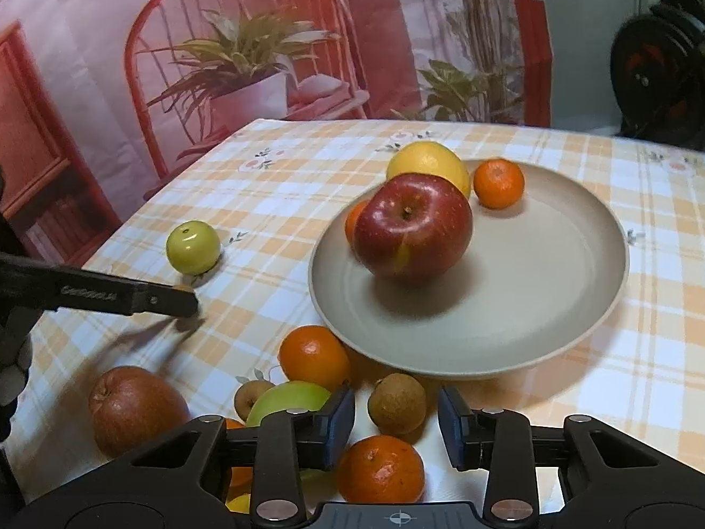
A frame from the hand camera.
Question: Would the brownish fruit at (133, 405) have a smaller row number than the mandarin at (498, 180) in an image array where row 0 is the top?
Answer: no

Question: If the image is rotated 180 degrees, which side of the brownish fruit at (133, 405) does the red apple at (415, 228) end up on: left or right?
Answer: left

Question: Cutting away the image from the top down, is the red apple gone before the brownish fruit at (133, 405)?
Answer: yes

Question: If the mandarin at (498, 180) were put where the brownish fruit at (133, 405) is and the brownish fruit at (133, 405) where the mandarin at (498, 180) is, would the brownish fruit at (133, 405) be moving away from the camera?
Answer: yes

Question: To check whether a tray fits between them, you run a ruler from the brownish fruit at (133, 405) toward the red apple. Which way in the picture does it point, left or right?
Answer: right

